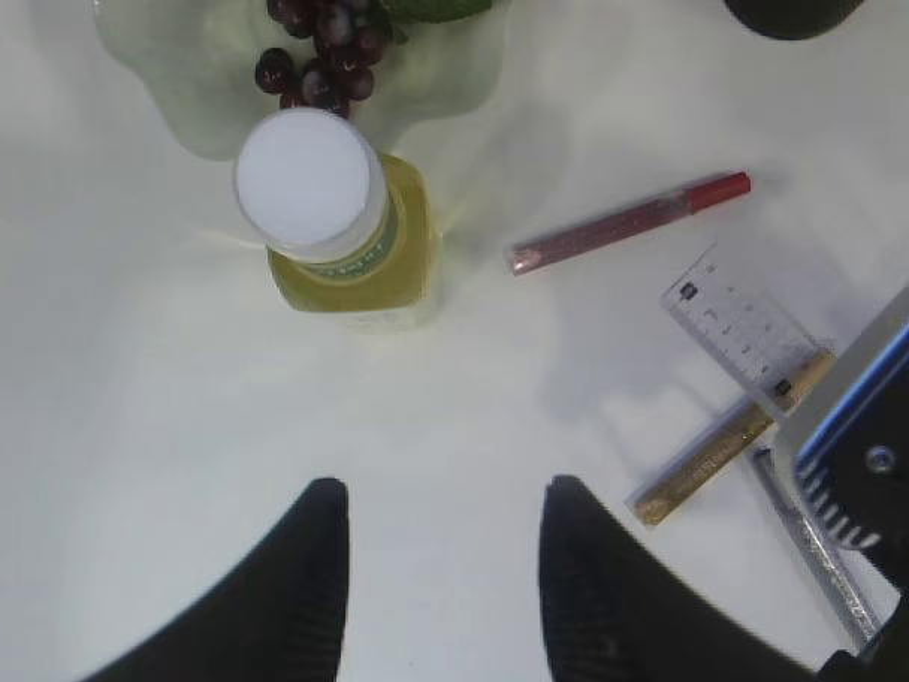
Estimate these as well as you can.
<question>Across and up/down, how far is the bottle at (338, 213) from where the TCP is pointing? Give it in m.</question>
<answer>0.028 metres left / 0.032 metres up.</answer>
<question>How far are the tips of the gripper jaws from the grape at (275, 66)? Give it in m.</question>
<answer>About 0.320 metres.</answer>
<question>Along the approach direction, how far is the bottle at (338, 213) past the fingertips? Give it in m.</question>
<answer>About 0.095 metres.</answer>
